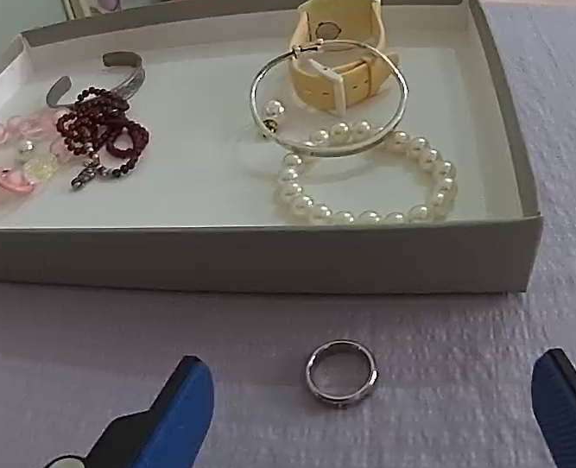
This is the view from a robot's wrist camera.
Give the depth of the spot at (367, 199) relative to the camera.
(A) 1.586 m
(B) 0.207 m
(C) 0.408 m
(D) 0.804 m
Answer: (B) 0.207 m
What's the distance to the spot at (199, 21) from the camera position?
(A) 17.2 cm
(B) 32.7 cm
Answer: (B) 32.7 cm
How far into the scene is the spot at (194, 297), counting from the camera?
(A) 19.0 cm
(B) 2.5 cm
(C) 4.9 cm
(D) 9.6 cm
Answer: (A) 19.0 cm
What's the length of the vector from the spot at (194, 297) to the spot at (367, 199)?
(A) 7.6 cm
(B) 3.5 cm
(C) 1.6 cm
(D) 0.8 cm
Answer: (A) 7.6 cm
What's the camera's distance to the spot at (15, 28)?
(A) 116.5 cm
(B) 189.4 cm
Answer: (A) 116.5 cm
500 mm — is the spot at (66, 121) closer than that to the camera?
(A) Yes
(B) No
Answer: (A) Yes
